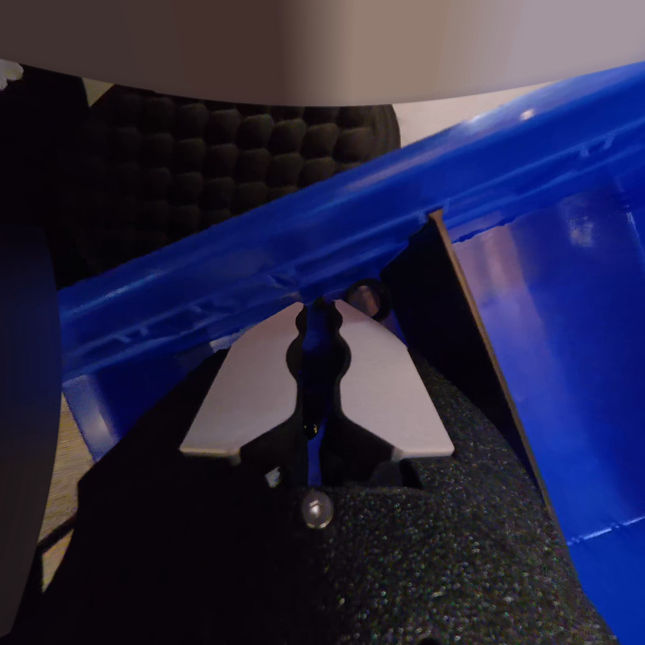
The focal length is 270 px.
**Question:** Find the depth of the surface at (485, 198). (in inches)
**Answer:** around 3.4 in

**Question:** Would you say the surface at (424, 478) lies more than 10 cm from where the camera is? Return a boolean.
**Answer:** false

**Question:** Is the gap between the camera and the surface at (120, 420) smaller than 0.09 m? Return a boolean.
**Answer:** false

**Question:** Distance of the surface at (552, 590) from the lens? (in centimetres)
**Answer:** around 4.4 cm

